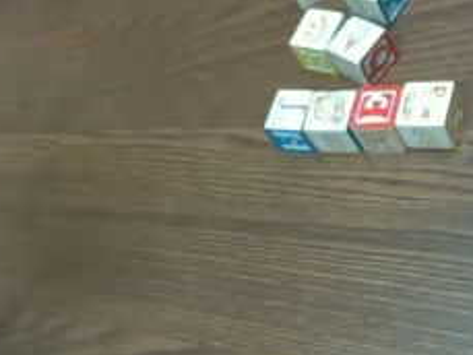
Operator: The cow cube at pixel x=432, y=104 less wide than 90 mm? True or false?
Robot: true
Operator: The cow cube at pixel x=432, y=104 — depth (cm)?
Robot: 39.1 cm
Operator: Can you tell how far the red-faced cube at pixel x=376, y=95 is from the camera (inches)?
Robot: 16.2 in
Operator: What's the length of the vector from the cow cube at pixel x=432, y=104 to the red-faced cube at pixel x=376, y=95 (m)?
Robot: 0.037 m
